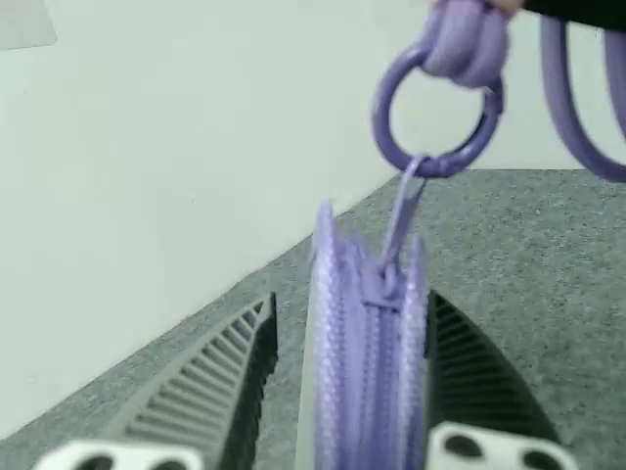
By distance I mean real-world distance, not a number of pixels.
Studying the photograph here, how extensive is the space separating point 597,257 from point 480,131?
1.238ft

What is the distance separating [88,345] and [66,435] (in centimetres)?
9.7

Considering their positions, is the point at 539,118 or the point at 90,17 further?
the point at 539,118

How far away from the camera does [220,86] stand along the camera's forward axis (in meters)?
0.56

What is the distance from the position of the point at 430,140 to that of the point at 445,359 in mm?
749

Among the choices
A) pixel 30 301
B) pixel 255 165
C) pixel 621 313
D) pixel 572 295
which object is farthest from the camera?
pixel 255 165

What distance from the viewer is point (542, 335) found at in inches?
14.14

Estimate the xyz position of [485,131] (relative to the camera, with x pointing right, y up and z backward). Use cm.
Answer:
(5.1, 3.1, -13.1)

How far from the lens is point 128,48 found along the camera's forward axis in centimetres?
48.2

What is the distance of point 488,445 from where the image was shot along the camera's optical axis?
0.239 ft

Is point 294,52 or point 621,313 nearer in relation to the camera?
point 621,313

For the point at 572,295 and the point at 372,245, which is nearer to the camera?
the point at 572,295

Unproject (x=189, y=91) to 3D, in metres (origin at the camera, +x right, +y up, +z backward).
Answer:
(-0.147, 0.173, -0.532)

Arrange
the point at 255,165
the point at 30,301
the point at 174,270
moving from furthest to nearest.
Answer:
the point at 255,165 > the point at 174,270 > the point at 30,301

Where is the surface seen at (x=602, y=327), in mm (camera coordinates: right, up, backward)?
(229, -72, -349)

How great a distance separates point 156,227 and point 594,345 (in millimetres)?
447

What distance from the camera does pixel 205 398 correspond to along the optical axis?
0.09 m

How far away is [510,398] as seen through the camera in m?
0.09

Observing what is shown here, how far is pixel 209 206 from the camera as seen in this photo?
22.15 inches

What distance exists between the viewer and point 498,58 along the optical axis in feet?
0.38

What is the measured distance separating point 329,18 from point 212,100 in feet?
0.82

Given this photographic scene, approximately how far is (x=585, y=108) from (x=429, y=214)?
24.6cm

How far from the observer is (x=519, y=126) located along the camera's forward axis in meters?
0.67
